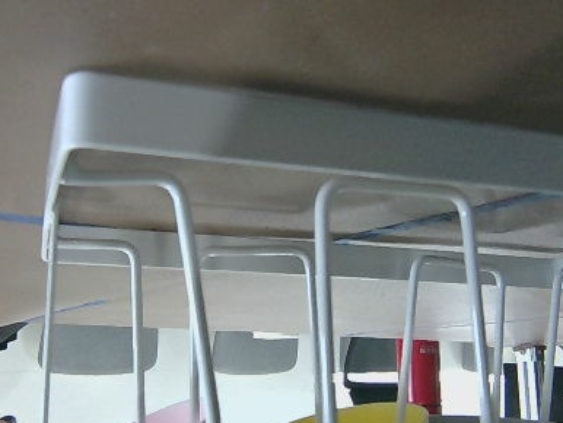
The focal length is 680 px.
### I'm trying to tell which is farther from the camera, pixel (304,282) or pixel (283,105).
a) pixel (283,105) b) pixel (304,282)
b)

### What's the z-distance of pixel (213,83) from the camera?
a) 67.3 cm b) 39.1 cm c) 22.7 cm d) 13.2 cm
d)

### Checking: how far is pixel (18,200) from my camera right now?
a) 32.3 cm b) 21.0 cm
b)

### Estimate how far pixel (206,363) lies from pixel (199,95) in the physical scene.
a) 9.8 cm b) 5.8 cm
b)

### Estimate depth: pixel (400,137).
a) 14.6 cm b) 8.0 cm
a)

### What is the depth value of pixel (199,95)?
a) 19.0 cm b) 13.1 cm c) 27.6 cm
b)

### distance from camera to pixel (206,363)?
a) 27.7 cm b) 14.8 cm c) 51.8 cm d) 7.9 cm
b)

